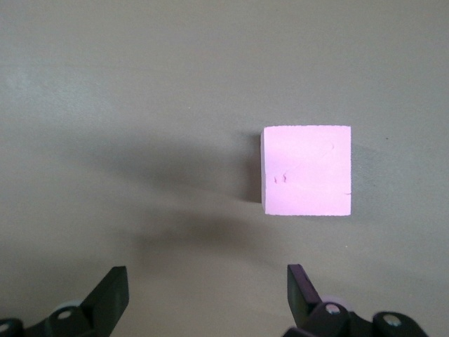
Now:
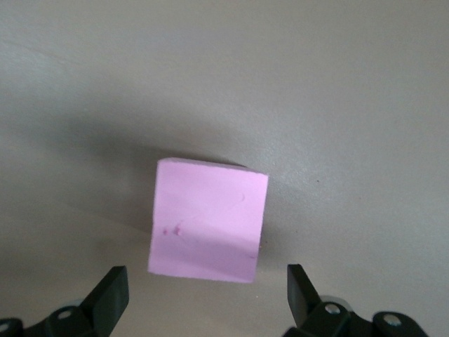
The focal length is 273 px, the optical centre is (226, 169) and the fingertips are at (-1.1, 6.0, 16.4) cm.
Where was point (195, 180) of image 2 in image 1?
[292, 138]
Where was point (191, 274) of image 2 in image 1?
[299, 212]
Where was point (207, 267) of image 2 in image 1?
[311, 205]
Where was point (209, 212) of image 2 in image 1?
[307, 161]
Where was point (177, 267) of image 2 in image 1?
[288, 207]
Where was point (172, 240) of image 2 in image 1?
[281, 186]
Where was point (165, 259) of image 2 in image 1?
[278, 202]
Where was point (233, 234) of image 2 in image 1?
[329, 177]
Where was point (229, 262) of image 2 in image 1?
[328, 199]
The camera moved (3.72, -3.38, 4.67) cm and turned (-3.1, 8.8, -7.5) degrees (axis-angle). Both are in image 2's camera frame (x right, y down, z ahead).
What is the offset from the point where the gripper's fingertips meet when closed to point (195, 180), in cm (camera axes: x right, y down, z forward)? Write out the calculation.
Match in image 1: (292, 138)
Lens distortion: small
Corrected for the turn = (292, 138) rotated by (3.1, -8.8, 7.5) degrees = (254, 130)
Parallax in x = 254 - 195 = 59 px
Pixels from centre = 254 - 226 = 28 px
Depth = (focal length * move right - pixels from centre * move ahead) / parallax = (273 * 3.72 - 28 * 4.67) / 59 = (1015.56 - 130.76) / 59 = 884.8 / 59 = 15.0 cm
Right of the camera = (x - centre x) * depth / focal length = (195 - 226) * 15.0 / 273 = -1.7 cm
Down from the camera = (y - centre y) * depth / focal length = (180 - 169) * 15.0 / 273 = 0.6 cm
Offset = (right, down, depth) - fingertips = (-1.7, 0.6, 15.0) - (-1.1, 6.0, 16.4) = (-0.6, -5.4, -1.4) cm
Between the fingers? no
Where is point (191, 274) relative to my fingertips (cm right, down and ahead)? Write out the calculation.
Match in image 1: (299, 212)
Lens distortion: small
Corrected for the turn = (299, 212) rotated by (3.1, -8.8, 7.5) degrees = (250, 202)
Parallax in y = 202 - 274 = -72 px
Pixels from centre = 202 - 169 = 33 px
Depth = (focal length * move down - pixels from centre * move ahead) / parallax = (273 * (-3.38) - 33 * 4.67) / (-72) = (-922.74 - 154.11) / (-72) = -1076.85 / (-72) = 15.0 cm
Right of the camera = (x - centre x) * depth / focal length = (191 - 226) * 15.0 / 273 = -1.9 cm
Down from the camera = (y - centre y) * depth / focal length = (274 - 169) * 15.0 / 273 = 5.8 cm
Offset = (right, down, depth) - fingertips = (-1.9, 5.8, 15.0) - (-1.1, 6.0, 16.4) = (-0.8, -0.2, -1.4) cm
Between the fingers? yes
